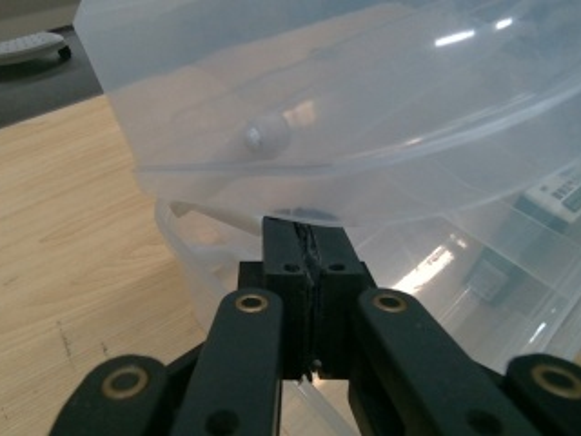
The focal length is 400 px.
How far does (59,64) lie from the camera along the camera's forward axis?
5.330 ft

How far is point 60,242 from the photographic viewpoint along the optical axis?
304 millimetres

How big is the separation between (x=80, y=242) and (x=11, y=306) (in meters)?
0.067

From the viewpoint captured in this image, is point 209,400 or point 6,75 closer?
point 209,400

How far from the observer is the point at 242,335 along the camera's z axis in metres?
0.066

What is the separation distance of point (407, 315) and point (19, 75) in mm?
1978

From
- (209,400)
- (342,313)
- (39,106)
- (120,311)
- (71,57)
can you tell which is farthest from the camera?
(71,57)

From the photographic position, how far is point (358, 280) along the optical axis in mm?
83

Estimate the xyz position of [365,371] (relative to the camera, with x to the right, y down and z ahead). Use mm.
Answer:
(14, 29, 76)

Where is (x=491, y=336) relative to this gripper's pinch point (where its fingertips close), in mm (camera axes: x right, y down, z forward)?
(138, 75, 170)

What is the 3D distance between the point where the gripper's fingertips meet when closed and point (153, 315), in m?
0.193

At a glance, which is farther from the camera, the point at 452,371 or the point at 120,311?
the point at 120,311

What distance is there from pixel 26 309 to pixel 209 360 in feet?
0.898

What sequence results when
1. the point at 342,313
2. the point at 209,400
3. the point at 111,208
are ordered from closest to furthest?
the point at 209,400, the point at 342,313, the point at 111,208

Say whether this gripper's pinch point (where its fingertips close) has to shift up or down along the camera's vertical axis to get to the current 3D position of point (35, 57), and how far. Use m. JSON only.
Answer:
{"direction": "up", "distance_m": 0.685}

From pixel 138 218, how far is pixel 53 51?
1.727 metres

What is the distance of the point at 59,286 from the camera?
27.8 centimetres

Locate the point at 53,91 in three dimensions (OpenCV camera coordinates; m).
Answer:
(-0.946, -0.504, 1.487)

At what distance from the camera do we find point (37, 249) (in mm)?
297

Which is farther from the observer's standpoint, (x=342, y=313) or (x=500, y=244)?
(x=500, y=244)

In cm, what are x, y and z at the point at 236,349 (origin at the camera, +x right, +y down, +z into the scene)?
(-0.9, 2.1, 6.2)

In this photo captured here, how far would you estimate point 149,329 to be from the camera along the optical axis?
262 mm

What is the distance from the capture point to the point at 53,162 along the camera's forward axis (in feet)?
1.199

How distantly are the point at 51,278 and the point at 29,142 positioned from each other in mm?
182

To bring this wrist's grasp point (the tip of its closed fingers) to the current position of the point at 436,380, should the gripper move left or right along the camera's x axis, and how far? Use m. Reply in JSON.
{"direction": "right", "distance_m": 0.021}

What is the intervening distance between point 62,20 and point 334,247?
57.29 inches

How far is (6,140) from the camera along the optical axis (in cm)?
38.2
